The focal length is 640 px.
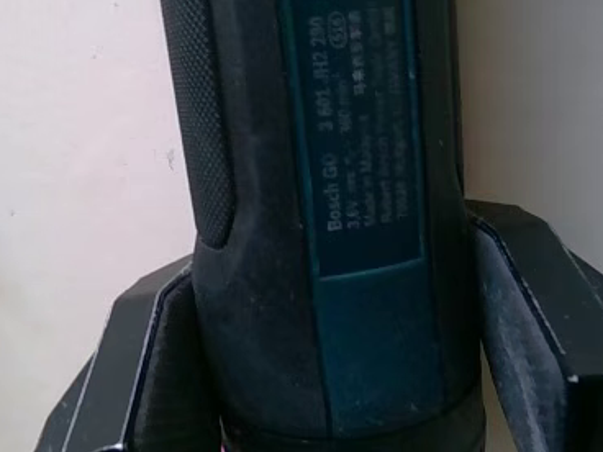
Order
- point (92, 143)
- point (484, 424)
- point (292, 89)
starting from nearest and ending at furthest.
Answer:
point (292, 89) → point (484, 424) → point (92, 143)

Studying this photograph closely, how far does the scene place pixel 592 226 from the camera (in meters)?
0.092

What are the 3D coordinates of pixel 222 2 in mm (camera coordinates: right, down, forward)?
(-8, -22, 63)

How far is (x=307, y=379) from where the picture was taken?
7.4 cm

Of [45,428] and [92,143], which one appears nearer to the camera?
[45,428]

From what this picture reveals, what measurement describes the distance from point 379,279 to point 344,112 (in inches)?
0.74

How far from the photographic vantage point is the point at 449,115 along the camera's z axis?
0.070 meters

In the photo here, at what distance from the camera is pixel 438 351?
0.076 m

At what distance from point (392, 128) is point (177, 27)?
0.025 metres

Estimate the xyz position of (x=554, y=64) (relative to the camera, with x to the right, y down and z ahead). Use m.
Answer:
(0.033, -0.021, 0.085)

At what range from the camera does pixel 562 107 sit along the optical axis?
87 mm

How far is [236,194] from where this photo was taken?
0.068m

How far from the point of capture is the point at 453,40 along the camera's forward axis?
0.227ft

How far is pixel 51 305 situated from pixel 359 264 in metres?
0.094

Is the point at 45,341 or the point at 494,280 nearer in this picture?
the point at 494,280

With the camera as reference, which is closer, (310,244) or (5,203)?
(310,244)

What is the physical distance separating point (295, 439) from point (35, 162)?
0.084 m

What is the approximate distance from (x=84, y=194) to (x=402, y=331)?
0.077 m

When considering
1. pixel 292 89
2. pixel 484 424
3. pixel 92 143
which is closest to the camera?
pixel 292 89

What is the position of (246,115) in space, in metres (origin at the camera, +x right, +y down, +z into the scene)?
(-0.006, -0.011, 0.065)

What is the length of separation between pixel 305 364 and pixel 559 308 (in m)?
0.028

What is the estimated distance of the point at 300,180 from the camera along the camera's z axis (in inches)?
2.62

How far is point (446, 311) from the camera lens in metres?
0.075
